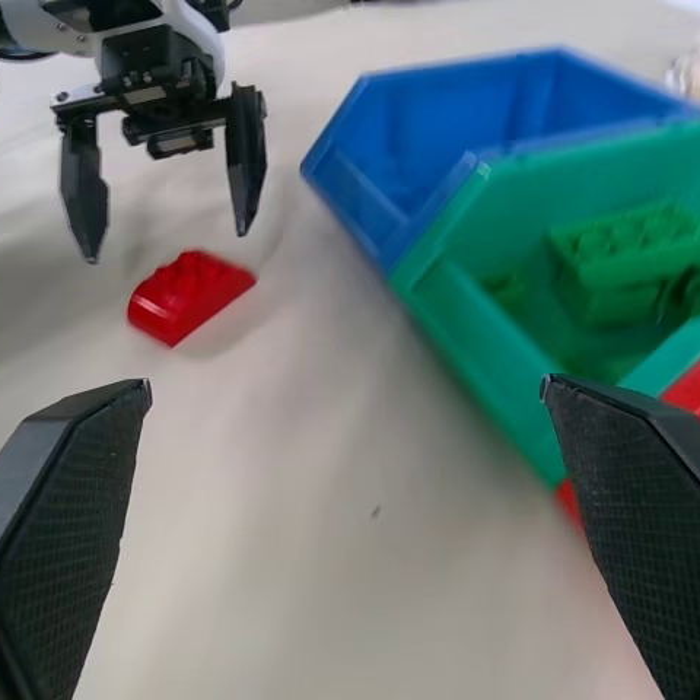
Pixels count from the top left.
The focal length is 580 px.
Prompt: If a text caption were centered exactly between the blue block seen at column 409, row 134 and the red block seen at column 188, row 290, on which side of the caption would the red block seen at column 188, row 290 be: left or right?
Response: left

Prompt: Trimming the picture strip by strip from its bottom, does the blue block seen at column 409, row 134 survive longer than the red block seen at column 188, row 290?
Response: yes

Prompt: Reading the photo as a north-up map, which of the red block seen at column 188, row 290 or the blue block seen at column 409, row 134 would you reach first when walking in from its southern edge?
Response: the red block

